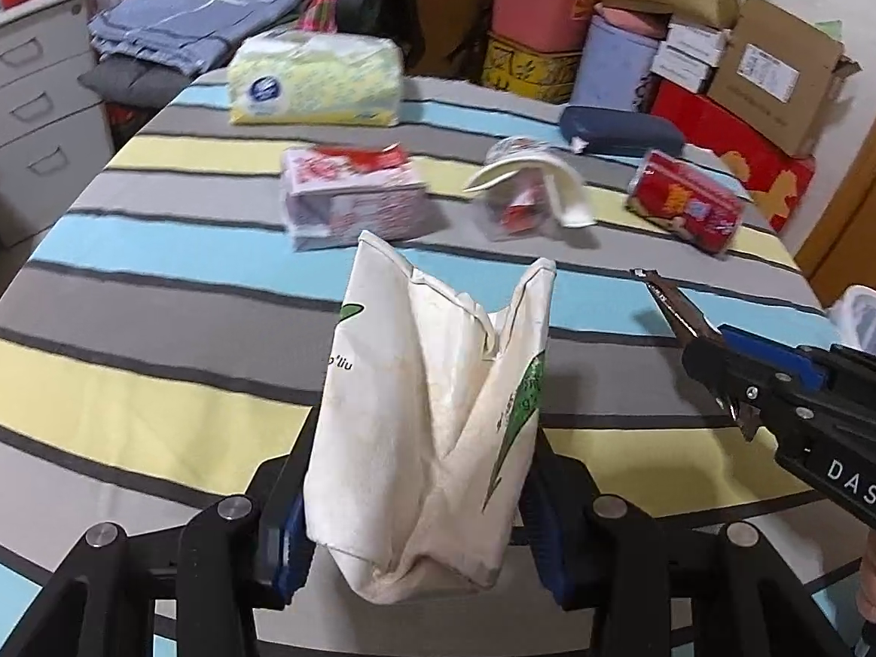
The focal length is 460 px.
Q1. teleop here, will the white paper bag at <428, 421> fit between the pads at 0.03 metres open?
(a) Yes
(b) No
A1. b

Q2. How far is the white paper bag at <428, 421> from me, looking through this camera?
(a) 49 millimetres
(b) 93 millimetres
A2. b

